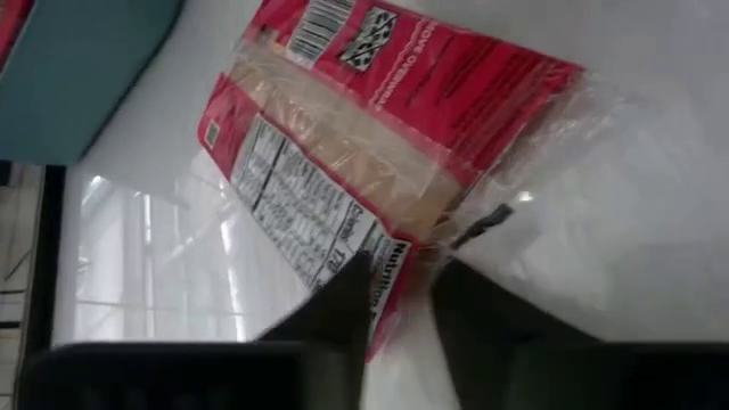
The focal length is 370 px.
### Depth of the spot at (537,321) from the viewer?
65 mm.

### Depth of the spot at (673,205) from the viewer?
70 mm.

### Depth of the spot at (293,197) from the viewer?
119 mm.

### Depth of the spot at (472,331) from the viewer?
75 mm.

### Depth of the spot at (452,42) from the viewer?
98 mm.

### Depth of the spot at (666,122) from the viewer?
74 mm.

